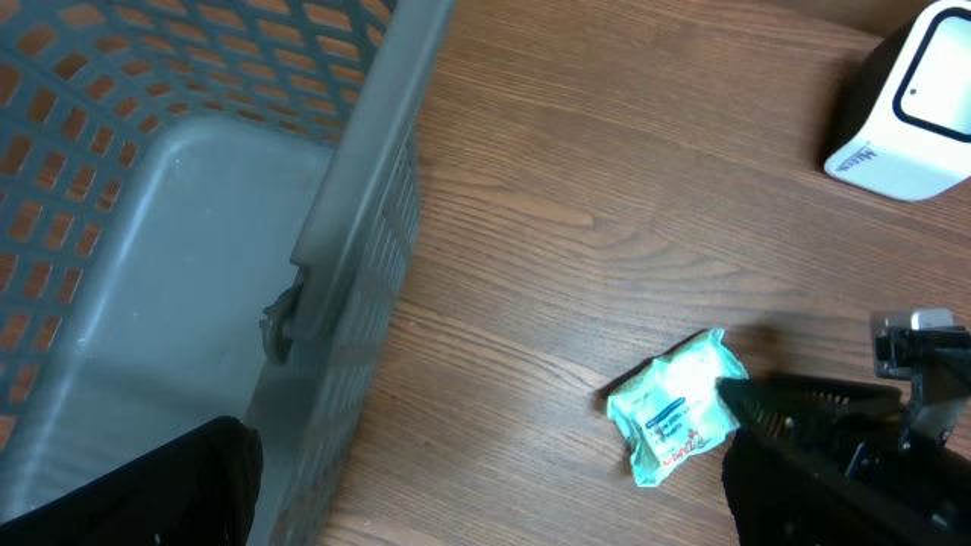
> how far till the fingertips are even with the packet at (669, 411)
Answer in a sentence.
Along the tool axis, the packet at (669, 411) sits beyond the tool tip by 21.2 centimetres.
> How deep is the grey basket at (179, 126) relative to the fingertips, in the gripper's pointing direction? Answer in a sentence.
Projected onto the approach axis, the distance from the fingertips to the grey basket at (179, 126) comes to 33.7 centimetres.
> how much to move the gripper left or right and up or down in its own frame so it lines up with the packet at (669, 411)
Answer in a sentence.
To line the gripper up with the packet at (669, 411) in its own frame, it should move 13.5 centimetres to the right and 17.9 centimetres down.
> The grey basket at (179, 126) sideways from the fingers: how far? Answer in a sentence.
Seen from the wrist camera, the grey basket at (179, 126) is offset from the fingertips by 25.0 centimetres to the left.
